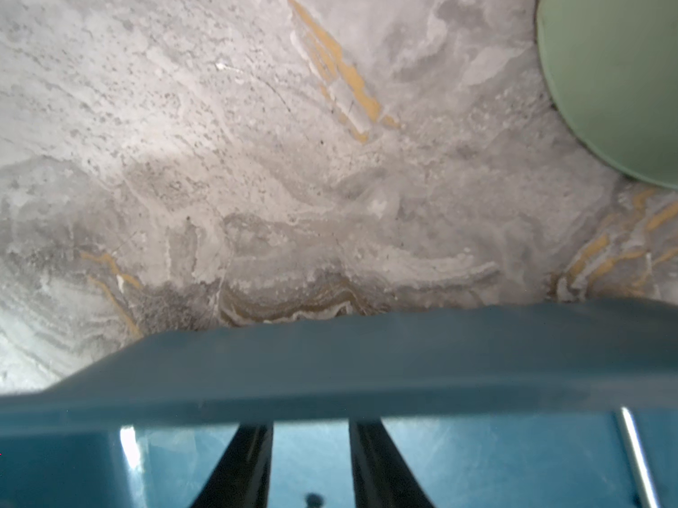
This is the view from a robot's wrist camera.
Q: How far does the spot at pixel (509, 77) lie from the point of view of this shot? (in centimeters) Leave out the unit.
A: 10.2
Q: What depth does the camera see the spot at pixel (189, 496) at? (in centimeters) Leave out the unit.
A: 12.5
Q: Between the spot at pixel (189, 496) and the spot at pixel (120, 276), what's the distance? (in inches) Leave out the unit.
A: 3.6
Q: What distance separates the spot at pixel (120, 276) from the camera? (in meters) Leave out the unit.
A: 0.117
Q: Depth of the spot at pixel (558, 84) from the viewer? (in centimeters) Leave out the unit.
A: 10.1
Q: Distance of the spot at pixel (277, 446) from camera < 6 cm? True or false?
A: false
